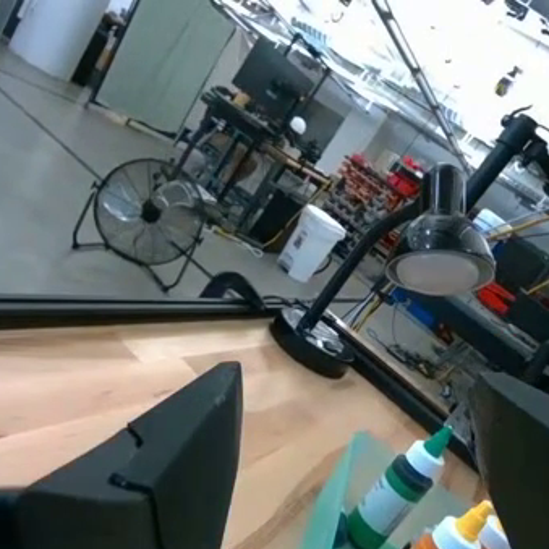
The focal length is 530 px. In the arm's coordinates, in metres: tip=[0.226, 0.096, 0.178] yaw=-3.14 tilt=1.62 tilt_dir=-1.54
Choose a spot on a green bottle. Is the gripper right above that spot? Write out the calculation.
Green bottle: pixel (399, 485)
Going straight down, the gripper lands: below the picture
Offset right in the picture ≈ 0.148 m
Offset up in the picture ≈ 0.229 m
Picture right, in the arm's axes = (cos(yaw), sin(yaw)) = (cos(-3.14), sin(-3.14)) = (-1.000, -0.002)
Picture up, in the arm's axes = (-sin(yaw), cos(yaw)) = (0.002, -1.000)
Move = offset right · picture right + offset up · picture up = 0.148 · (-1.000, -0.002) + 0.229 · (0.002, -1.000) = (-0.148, -0.229) m
Goal = tip + move = (0.226, 0.096) + (-0.148, -0.229) = (0.078, -0.133) m
Length of the move = √((-0.148)² + (-0.229)²) = 0.273 m
Lined up (within 0.02 m)? 0.273 ≥ 0.02, so no
